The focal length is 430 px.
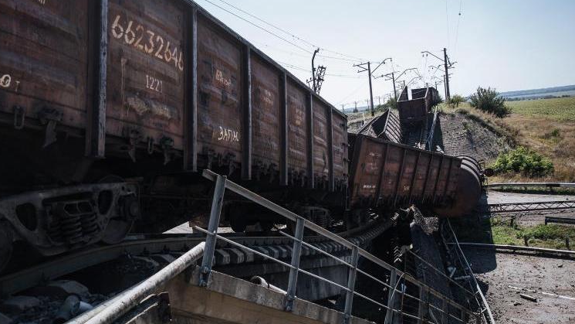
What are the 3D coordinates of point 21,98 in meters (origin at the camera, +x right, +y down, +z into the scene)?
(-2.01, -0.48, 3.23)

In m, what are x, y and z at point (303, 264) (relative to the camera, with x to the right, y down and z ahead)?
(0.31, 1.97, 8.23)

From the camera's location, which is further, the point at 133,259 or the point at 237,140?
the point at 237,140

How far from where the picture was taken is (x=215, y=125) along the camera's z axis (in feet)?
19.2

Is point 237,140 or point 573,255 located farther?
point 573,255

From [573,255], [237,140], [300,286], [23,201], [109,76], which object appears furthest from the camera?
[573,255]

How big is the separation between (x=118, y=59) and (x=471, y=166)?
2147 centimetres

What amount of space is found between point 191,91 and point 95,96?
4.97ft

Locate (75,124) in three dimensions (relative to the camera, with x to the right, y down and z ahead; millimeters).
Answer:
(-1843, -322, 3720)

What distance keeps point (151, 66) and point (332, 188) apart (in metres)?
6.72

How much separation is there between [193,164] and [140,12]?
1.79 m

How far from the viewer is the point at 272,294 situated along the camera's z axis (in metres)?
4.27

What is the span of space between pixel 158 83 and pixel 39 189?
5.42 feet

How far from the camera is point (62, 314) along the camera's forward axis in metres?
2.66

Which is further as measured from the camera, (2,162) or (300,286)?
(300,286)

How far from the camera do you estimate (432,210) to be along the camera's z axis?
824 inches

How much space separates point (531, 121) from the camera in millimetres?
43757

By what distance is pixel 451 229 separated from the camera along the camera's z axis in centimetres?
2066

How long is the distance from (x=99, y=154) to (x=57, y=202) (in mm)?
547

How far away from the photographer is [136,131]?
4397mm

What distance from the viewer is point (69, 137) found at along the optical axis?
3924 mm

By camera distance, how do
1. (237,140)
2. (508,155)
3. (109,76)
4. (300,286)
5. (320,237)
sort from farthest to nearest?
(508,155) > (320,237) > (300,286) > (237,140) > (109,76)

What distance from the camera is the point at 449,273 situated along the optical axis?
16.3 metres
